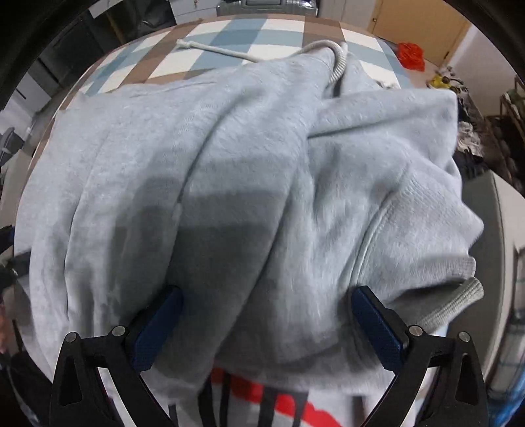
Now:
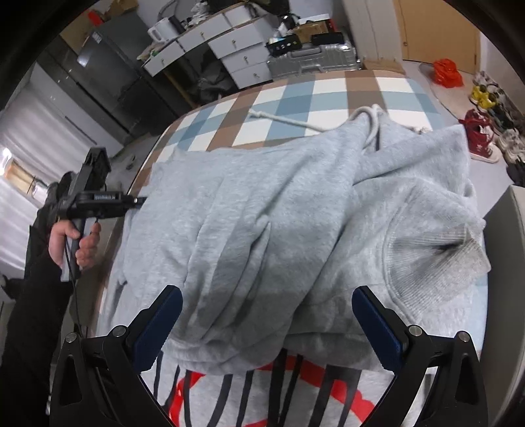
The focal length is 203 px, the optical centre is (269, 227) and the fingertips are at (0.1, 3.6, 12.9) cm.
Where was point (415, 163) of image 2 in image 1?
[391, 120]
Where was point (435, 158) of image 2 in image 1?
[416, 120]
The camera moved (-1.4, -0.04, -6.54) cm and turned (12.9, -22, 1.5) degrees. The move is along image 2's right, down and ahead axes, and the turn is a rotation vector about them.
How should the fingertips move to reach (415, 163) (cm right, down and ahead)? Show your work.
Match in image 1: (391, 120)
Lens distortion: too large to triangulate
Depth by eye ≈ 15.7 cm
Right of the camera ≈ 14.5 cm
Down from the camera ≈ -6.4 cm
From the fingertips = (right, down, depth) - fingertips = (14.5, -6.4, 15.7) - (0.1, 3.6, 12.9) = (14.4, -10.0, 2.8) cm
Between the fingers? no
